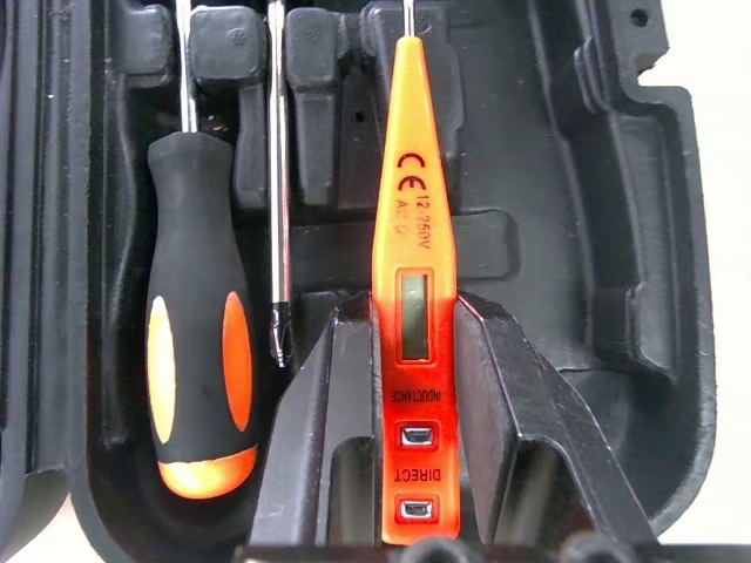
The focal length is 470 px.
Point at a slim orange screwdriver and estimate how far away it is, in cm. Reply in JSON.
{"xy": [410, 305], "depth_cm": 9.1}
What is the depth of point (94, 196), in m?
0.10
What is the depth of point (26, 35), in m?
0.10
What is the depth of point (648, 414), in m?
0.11
